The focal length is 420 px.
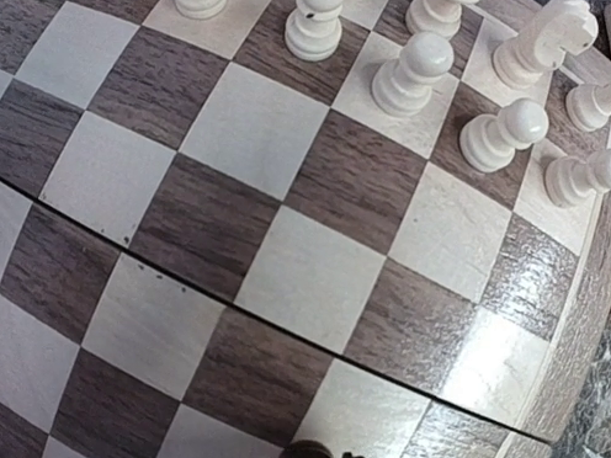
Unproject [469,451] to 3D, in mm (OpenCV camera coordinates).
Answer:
(49, 65, 107)

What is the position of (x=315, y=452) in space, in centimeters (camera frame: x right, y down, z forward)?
(0.3, 5.3, 9.1)

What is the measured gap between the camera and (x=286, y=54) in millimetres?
112

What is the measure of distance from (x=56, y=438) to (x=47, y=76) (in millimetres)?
104

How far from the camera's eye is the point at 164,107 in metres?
0.107

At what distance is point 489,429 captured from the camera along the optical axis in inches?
4.26

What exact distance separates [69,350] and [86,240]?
0.030 metres

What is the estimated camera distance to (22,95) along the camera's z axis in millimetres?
102

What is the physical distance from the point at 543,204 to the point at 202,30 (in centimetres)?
11.4

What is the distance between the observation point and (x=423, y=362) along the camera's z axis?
10.8 cm

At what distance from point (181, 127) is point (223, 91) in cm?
1.5

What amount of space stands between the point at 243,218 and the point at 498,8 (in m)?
0.113

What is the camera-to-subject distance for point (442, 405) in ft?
0.352

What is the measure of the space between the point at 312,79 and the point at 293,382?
0.266 feet

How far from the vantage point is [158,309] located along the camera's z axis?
101mm

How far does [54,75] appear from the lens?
0.341 feet

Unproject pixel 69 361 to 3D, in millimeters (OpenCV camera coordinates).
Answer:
(-63, 35, 97)

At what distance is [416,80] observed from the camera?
0.315ft
